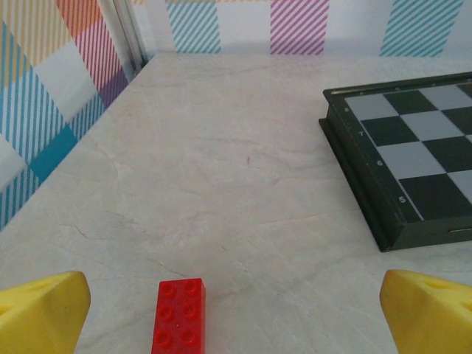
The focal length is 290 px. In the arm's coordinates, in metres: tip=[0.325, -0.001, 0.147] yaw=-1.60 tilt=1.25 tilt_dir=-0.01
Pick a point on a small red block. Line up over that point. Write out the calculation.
Small red block: at (179, 317)
Going straight down, the gripper lands: below the image
Offset right in the image ≈ -0.043 m
Offset up in the image ≈ 0.032 m
Image right, in the arm's axes = (cos(yaw), sin(yaw)) = (cos(-1.60), sin(-1.60)) = (-0.029, -1.000)
Image up, in the arm's axes = (-sin(yaw), cos(yaw)) = (1.000, -0.029)
Move = offset right * image right + offset up * image up = -0.043 * (-0.029, -1.000) + 0.032 * (1.000, -0.029) = (0.033, 0.042) m
Target = tip + move = (0.325, -0.001) + (0.033, 0.042) = (0.358, 0.041) m
Distance to move = sqrt(0.033^2 + 0.042^2) = 0.053 m
Lined up before the move (within 0.02 m)? 0.053 >= 0.02, so no
